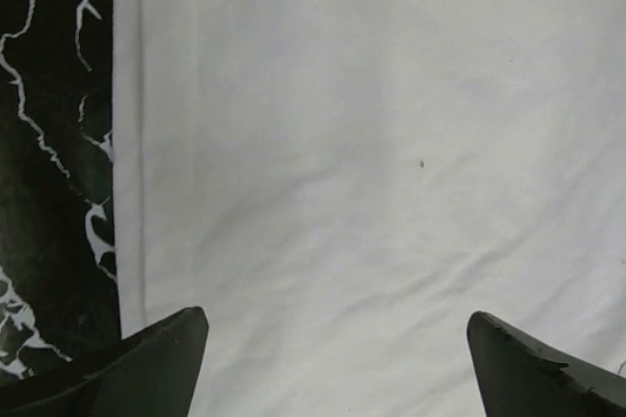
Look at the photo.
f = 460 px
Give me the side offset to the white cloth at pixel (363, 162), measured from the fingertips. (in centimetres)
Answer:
right 1.1 centimetres
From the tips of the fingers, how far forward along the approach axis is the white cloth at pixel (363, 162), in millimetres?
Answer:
110 millimetres
